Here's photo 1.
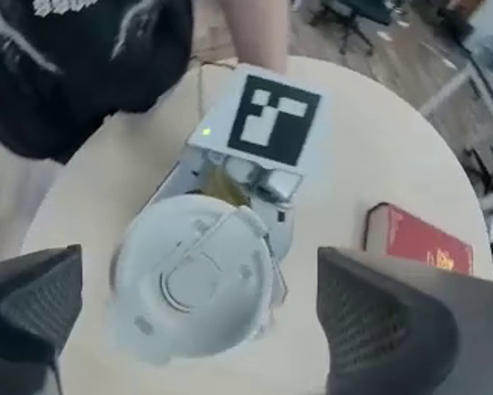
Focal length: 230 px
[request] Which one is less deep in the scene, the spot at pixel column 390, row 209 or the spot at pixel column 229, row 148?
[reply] Out of the spot at pixel column 390, row 209 and the spot at pixel column 229, row 148, closest to the camera is the spot at pixel column 229, row 148.
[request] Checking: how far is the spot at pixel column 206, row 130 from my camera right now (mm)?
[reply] The photo places the spot at pixel column 206, row 130 at a depth of 167 millimeters.
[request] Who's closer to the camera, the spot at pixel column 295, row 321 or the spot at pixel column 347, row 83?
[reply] Between the spot at pixel column 295, row 321 and the spot at pixel column 347, row 83, the lens is nearest to the spot at pixel column 295, row 321.
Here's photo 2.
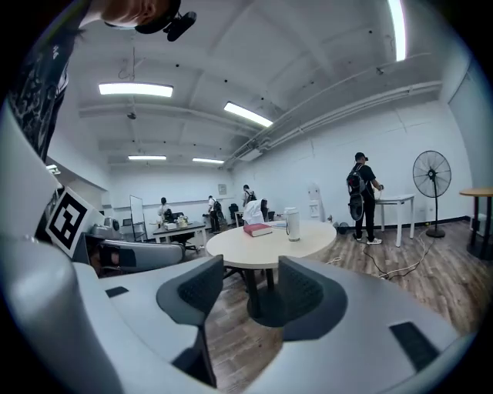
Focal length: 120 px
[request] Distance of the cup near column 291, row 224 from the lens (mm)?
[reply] Relative to the camera, the cup near column 291, row 224 sits at a depth of 649 millimeters.
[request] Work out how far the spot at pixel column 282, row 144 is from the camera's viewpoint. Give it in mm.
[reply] The depth of the spot at pixel column 282, row 144 is 3886 millimeters.
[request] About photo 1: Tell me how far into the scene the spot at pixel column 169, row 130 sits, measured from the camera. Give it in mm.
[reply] The z-distance from the camera to the spot at pixel column 169, row 130 is 331 millimeters.
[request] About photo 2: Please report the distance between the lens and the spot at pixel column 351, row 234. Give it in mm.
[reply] The camera depth at the spot at pixel column 351, row 234 is 2113 millimeters.
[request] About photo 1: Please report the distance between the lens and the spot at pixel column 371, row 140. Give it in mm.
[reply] The distance from the camera to the spot at pixel column 371, row 140 is 458 millimeters.
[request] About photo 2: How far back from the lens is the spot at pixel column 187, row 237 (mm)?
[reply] The depth of the spot at pixel column 187, row 237 is 2411 millimeters.
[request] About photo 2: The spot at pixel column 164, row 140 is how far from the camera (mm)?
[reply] The spot at pixel column 164, row 140 has a depth from the camera of 3342 millimeters.
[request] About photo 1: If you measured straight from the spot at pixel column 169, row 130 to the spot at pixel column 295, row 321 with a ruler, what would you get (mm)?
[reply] distance from the spot at pixel column 169, row 130 to the spot at pixel column 295, row 321 is roughly 331 millimeters
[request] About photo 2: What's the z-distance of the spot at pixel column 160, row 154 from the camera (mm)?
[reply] The camera sees the spot at pixel column 160, row 154 at a depth of 3736 millimeters.
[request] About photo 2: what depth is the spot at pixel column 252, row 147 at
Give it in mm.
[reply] From the look of it, the spot at pixel column 252, row 147 is 4013 millimeters from the camera.
